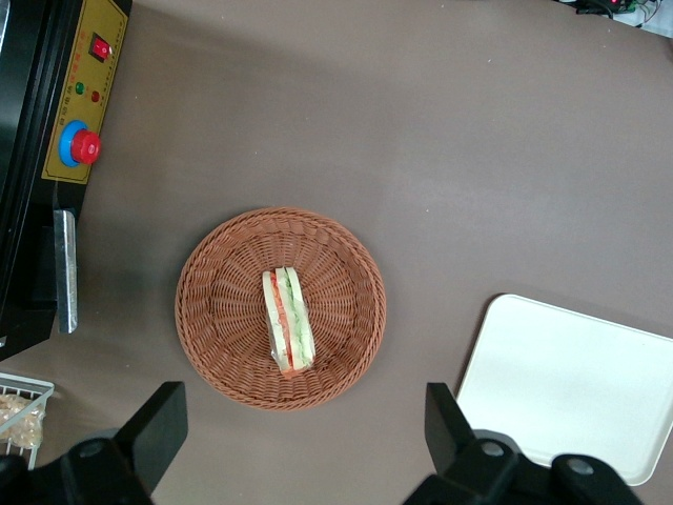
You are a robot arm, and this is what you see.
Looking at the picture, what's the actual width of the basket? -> ~29.4 centimetres
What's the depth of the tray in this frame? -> ~66.8 centimetres
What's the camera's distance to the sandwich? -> ~53.5 centimetres
